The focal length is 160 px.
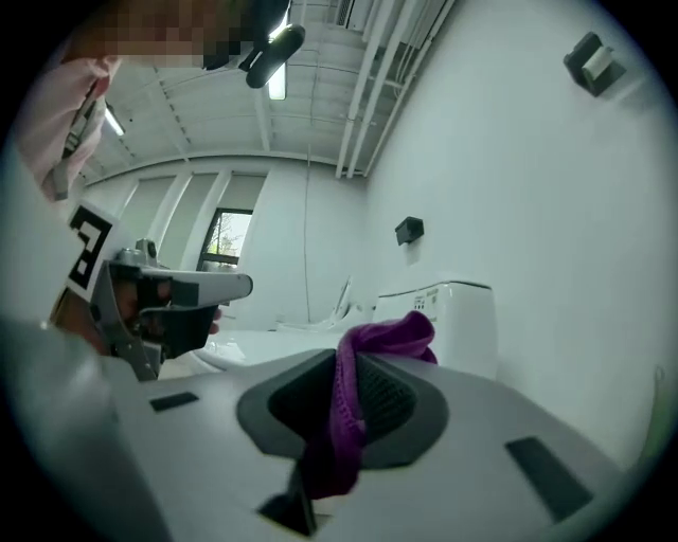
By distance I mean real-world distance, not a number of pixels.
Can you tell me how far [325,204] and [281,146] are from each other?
4.248ft

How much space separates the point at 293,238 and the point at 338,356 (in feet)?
6.532

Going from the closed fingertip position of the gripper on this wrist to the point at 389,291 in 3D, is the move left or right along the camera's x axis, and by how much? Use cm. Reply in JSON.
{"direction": "right", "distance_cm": 16.6}

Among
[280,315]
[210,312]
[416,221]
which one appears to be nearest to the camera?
[210,312]

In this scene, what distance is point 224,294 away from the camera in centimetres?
12.6

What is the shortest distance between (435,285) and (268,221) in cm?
210.8

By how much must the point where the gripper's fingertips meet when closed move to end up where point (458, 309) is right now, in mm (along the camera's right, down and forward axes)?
(224, 25, 157)

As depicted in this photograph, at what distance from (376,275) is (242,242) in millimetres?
1898

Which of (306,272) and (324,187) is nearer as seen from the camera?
(306,272)

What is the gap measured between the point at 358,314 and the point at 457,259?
0.678 meters

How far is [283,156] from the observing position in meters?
2.092

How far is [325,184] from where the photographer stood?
2233 millimetres

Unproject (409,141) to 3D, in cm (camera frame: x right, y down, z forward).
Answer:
(54.8, -108.6, 108.6)

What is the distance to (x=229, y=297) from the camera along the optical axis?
130 mm

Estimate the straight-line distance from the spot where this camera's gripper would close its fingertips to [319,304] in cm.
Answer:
174.0

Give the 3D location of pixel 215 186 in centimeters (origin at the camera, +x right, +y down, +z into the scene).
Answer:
(-198.7, -127.0, 190.2)

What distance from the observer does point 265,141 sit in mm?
1838

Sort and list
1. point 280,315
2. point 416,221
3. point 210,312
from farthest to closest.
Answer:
point 280,315
point 416,221
point 210,312

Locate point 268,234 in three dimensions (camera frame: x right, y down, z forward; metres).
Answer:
(-0.965, -0.441, 1.889)

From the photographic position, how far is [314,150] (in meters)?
2.157

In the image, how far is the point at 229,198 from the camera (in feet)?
6.856

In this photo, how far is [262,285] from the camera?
1.728 meters

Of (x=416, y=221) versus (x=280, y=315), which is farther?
(x=280, y=315)

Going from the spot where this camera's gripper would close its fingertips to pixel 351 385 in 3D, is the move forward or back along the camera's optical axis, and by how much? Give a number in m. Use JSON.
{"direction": "back", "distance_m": 0.021}

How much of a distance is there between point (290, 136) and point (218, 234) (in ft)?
6.011

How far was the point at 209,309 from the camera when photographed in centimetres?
13.1

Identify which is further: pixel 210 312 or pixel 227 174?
pixel 227 174
